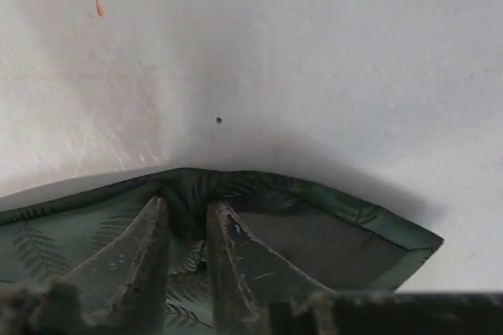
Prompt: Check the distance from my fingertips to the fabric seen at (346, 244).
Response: Roughly 2.0 inches

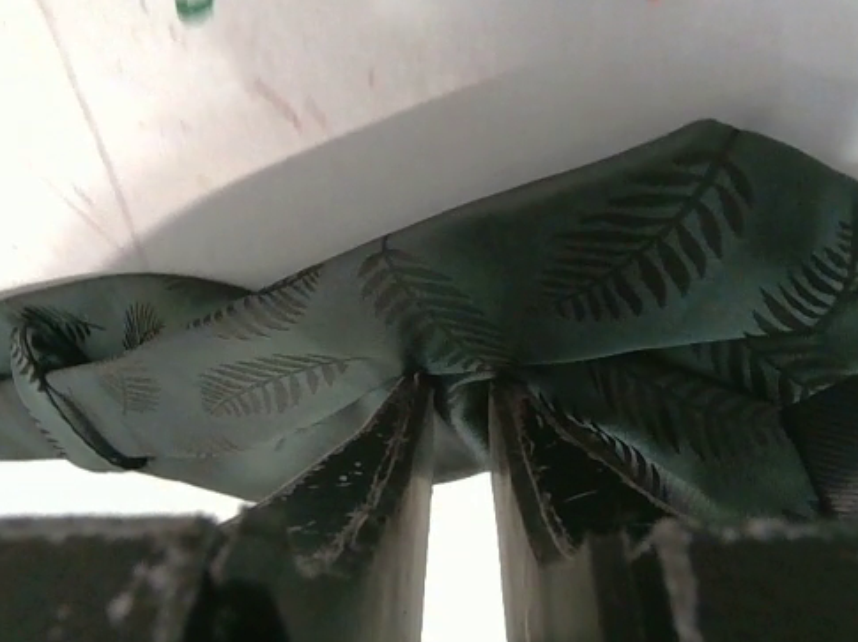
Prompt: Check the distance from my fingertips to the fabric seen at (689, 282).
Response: Roughly 2.2 inches

